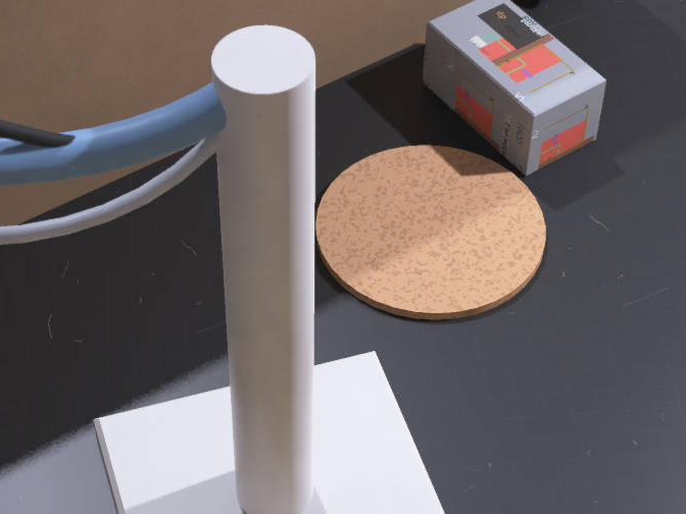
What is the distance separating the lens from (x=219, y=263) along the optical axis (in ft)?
2.185

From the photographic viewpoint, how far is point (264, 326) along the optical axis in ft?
1.602

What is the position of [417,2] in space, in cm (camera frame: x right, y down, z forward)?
(3.3, -11.4, 74.0)

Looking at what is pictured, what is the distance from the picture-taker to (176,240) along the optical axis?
67.4 centimetres

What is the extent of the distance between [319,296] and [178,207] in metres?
0.076

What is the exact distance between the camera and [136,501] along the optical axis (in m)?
0.571

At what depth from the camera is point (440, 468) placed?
1.971 feet

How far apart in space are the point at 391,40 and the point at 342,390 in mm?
205

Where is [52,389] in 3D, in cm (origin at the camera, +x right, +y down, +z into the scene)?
(-11.0, 5.0, 62.2)

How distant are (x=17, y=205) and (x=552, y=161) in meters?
0.225

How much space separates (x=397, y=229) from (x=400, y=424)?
0.107 meters

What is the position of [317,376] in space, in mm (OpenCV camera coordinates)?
(-9, 44, 609)

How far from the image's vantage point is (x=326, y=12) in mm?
708

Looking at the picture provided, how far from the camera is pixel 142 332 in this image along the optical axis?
641 mm

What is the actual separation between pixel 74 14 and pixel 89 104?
47 mm

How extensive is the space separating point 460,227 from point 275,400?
7.24 inches

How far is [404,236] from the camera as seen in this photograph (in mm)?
672

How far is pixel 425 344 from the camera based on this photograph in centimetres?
64.0
